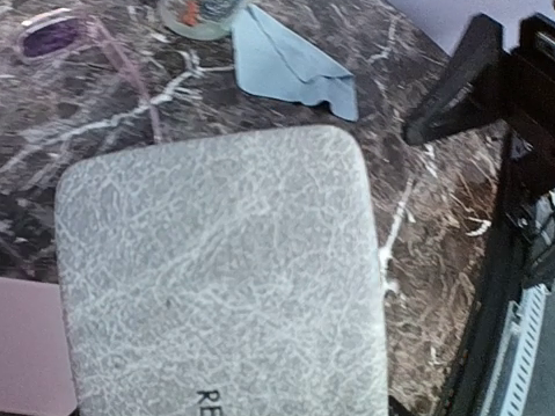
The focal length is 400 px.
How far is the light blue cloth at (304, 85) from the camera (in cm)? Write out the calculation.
Real size ≈ 14.2 cm
Endpoints: (233, 37), (355, 120)
Size in pixels = √((355 - 233)² + (120 - 37)²) = 148 px
Distance = focal length × real size / size in pixels = 400 × 14.2 / 148 = 38.4 cm
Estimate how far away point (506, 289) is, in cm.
35.4
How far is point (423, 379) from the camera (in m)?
0.28
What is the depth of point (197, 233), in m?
0.07
